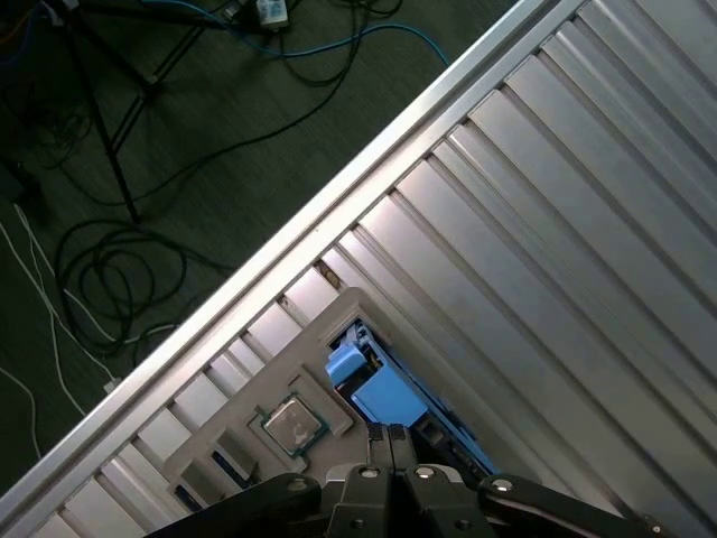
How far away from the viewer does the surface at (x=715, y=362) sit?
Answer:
13.6 in
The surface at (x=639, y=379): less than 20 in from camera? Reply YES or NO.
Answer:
YES
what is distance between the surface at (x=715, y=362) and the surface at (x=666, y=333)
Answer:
1.8 in
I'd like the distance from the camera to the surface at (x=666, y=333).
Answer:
13.6 in
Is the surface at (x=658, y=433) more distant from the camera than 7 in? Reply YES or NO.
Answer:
YES
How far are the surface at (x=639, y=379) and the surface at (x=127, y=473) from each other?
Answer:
16.2 in
